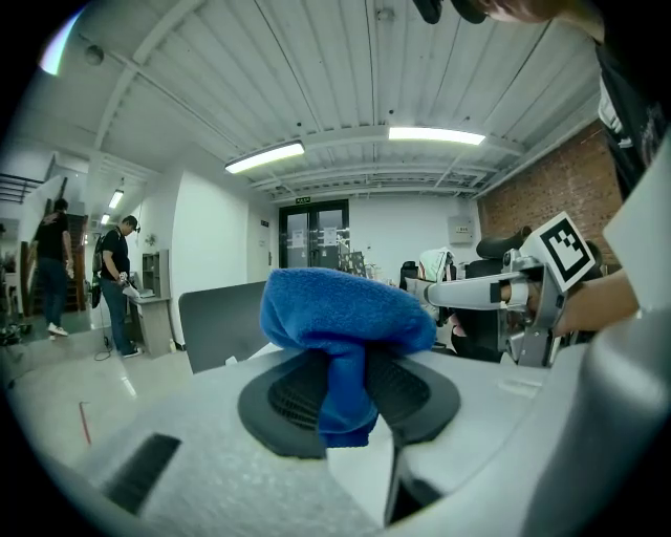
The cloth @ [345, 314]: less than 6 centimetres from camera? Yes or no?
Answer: No.
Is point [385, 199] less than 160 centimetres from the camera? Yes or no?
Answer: No.
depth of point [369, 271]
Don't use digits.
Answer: Two hundred twenty-one centimetres.
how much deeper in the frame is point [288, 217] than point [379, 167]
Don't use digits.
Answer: One hundred fifty-three centimetres.
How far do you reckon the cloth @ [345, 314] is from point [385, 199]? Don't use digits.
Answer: Three hundred ninety-four centimetres.
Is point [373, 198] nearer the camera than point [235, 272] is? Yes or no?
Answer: No.
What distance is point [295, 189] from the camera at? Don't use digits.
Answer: Three hundred fifty-one centimetres.
